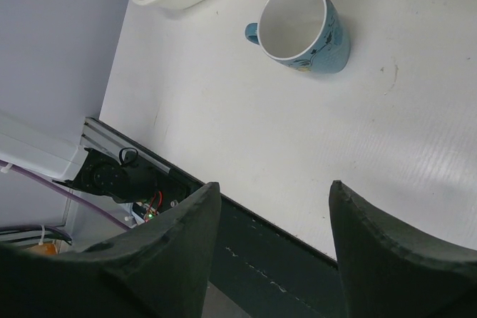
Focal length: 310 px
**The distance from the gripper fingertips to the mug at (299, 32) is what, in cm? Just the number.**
28.0

